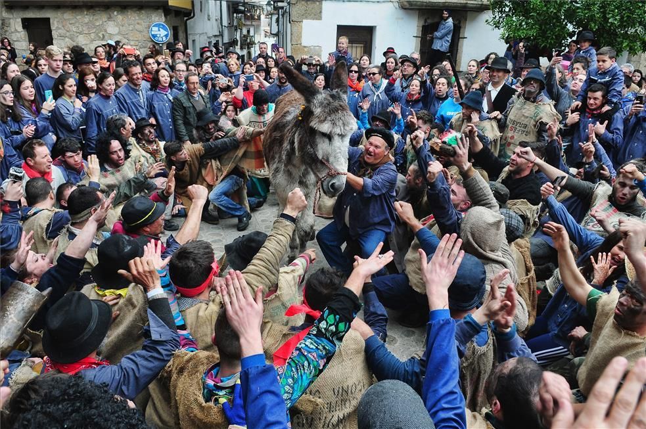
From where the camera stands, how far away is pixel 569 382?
3.25m

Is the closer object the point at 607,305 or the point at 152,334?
the point at 152,334

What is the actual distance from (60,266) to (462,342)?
2.75 metres

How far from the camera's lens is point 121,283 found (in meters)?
3.24

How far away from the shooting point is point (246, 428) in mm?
2033

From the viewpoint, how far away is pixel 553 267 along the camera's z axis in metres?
5.03

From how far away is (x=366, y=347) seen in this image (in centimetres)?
287

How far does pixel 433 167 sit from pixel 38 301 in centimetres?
319

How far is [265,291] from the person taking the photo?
132 inches

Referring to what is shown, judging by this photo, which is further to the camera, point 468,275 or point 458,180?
point 458,180

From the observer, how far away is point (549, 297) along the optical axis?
4.69m

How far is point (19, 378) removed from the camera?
92.2 inches

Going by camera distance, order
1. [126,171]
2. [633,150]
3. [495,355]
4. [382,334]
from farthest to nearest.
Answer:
[633,150] > [126,171] > [382,334] > [495,355]

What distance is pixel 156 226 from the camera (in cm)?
401

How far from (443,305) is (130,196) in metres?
4.66

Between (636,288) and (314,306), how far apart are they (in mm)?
1952

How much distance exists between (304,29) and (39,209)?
1765 cm

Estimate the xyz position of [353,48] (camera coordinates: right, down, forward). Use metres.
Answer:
(1.43, -7.71, 21.16)

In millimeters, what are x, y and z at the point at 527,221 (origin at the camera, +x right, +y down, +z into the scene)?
(2240, 72, 5000)

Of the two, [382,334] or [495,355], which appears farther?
[382,334]

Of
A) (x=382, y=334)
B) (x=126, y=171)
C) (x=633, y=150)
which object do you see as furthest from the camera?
(x=633, y=150)

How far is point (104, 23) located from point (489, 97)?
15.8 m

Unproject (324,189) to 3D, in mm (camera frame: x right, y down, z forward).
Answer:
(22, -283, 5176)
